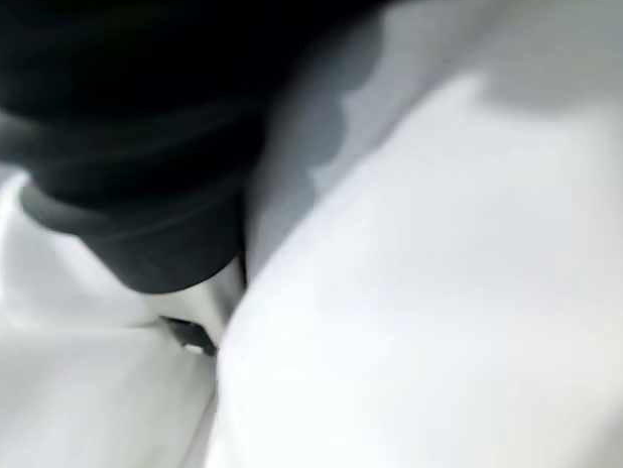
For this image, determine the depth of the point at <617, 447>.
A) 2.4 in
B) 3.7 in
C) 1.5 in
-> A
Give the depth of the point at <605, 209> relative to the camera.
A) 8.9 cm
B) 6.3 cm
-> B
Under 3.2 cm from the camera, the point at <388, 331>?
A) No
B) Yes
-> A
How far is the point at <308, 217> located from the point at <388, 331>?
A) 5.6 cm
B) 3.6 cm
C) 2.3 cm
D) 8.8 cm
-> B
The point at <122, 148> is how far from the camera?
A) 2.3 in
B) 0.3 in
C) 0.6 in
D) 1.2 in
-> A
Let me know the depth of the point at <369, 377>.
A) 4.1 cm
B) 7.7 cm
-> B
